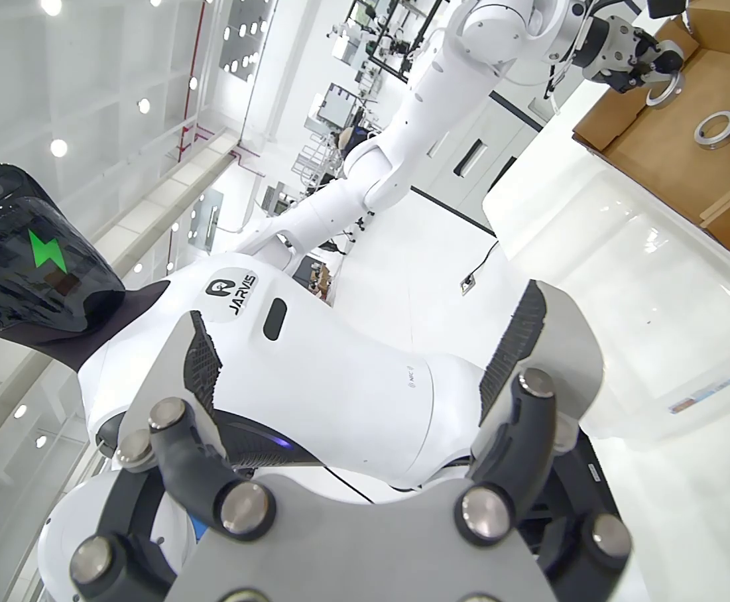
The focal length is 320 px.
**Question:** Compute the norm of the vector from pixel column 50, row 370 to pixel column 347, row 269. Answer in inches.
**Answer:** Around 140.9 inches, point to point.

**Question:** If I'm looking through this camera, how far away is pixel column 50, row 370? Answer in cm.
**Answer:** I'd estimate 328.4 centimetres.

